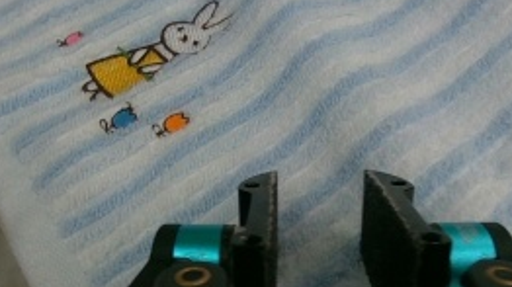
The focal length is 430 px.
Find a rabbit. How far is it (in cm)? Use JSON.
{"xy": [118, 71], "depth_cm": 17.8}
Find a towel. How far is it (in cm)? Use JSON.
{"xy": [147, 81], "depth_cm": 17.6}
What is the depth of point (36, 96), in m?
0.175
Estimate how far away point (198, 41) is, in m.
0.182
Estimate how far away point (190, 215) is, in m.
0.149
